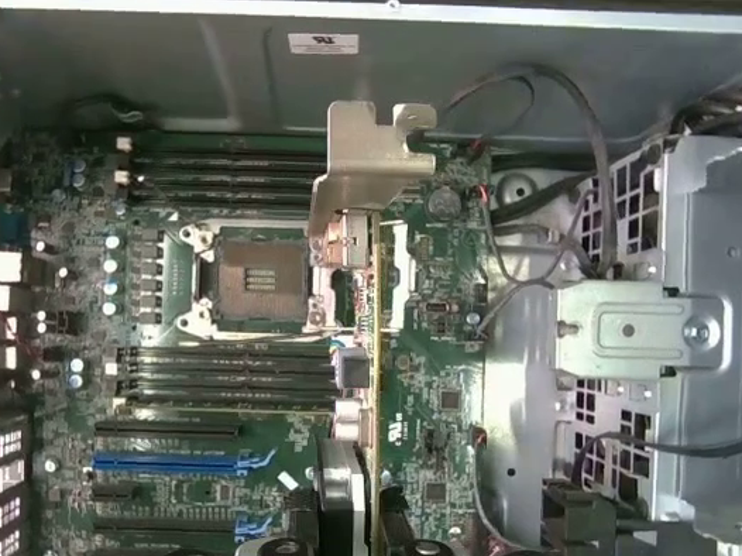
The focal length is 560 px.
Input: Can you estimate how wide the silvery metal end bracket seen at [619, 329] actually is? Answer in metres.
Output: 0.048 m
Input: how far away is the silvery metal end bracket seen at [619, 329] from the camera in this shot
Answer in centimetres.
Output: 27.3 cm
